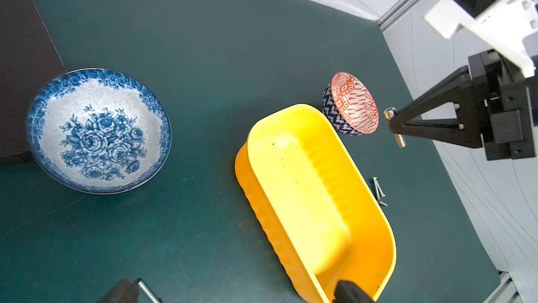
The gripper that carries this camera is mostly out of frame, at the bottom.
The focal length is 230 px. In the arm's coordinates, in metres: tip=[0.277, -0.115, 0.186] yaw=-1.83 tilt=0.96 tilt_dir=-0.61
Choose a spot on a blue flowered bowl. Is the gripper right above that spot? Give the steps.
Blue flowered bowl: at (99, 129)
Where the gripper would land: (164, 279)
Error right in the image ≈ -0.086 m
Error up in the image ≈ 0.138 m
Image right, in the arm's axes = (cos(yaw), sin(yaw)) = (cos(-1.83), sin(-1.83)) = (-0.256, -0.967)
Image up, in the arm's axes = (-sin(yaw), cos(yaw)) = (0.967, -0.256)
Move = error right · image right + error up · image up = -0.086 · (-0.256, -0.967) + 0.138 · (0.967, -0.256) = (0.155, 0.048) m
Target = tip + move = (0.277, -0.115) + (0.155, 0.048) = (0.432, -0.067) m
Distance to move = √(0.155² + 0.048²) = 0.162 m
Lined up (within 0.02 m)? 0.162 ≥ 0.02, so no
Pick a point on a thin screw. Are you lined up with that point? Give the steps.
Thin screw: at (156, 301)
Where the gripper would land: (164, 279)
Error right in the image ≈ -0.006 m
Error up in the image ≈ -0.018 m
Image right, in the arm's axes = (cos(yaw), sin(yaw)) = (cos(-1.83), sin(-1.83)) = (-0.256, -0.967)
Image up, in the arm's axes = (-sin(yaw), cos(yaw)) = (0.967, -0.256)
Move = error right · image right + error up · image up = -0.006 · (-0.256, -0.967) + (-0.018) · (0.967, -0.256) = (-0.016, 0.010) m
Target = tip + move = (0.277, -0.115) + (-0.016, 0.010) = (0.261, -0.105) m
Distance to move = √((-0.016)² + 0.010²) = 0.019 m
Lined up (within 0.02 m)? 0.019 < 0.02, so yes
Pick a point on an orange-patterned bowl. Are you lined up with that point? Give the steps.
Orange-patterned bowl: at (360, 113)
Where the gripper would land: (164, 279)
Error right in the image ≈ 0.325 m
Error up in the image ≈ 0.263 m
Image right, in the arm's axes = (cos(yaw), sin(yaw)) = (cos(-1.83), sin(-1.83)) = (-0.256, -0.967)
Image up, in the arm's axes = (-sin(yaw), cos(yaw)) = (0.967, -0.256)
Move = error right · image right + error up · image up = 0.325 · (-0.256, -0.967) + 0.263 · (0.967, -0.256) = (0.171, -0.382) m
Target = tip + move = (0.277, -0.115) + (0.171, -0.382) = (0.448, -0.497) m
Distance to move = √(0.171² + (-0.382)²) = 0.419 m
Lined up (within 0.02 m)? 0.419 ≥ 0.02, so no
